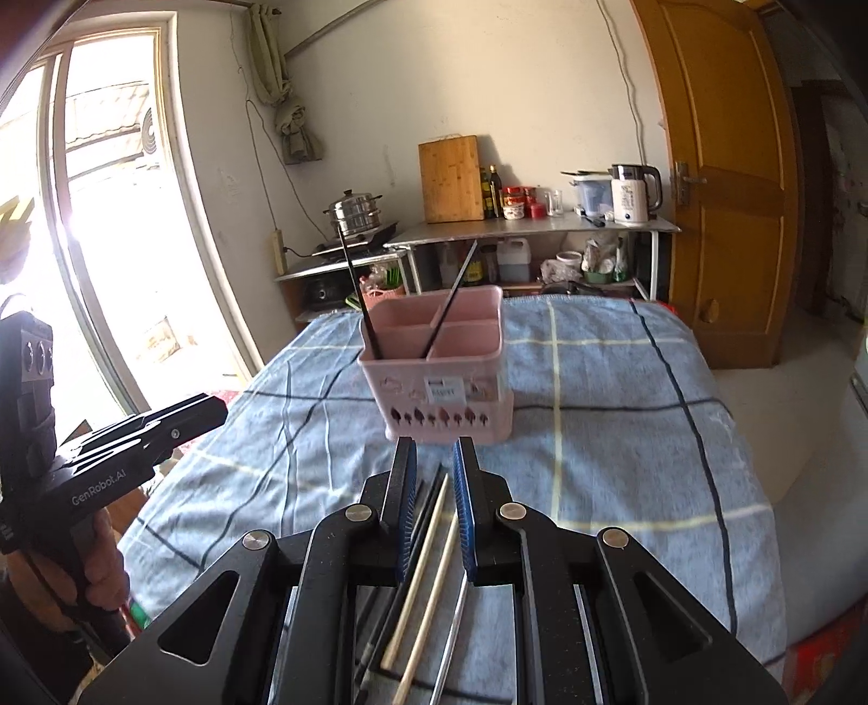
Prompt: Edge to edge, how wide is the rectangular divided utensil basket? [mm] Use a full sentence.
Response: The rectangular divided utensil basket has a width of 143 mm.

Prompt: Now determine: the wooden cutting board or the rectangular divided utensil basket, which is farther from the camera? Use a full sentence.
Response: Of the wooden cutting board and the rectangular divided utensil basket, the one with the larger depth is the wooden cutting board.

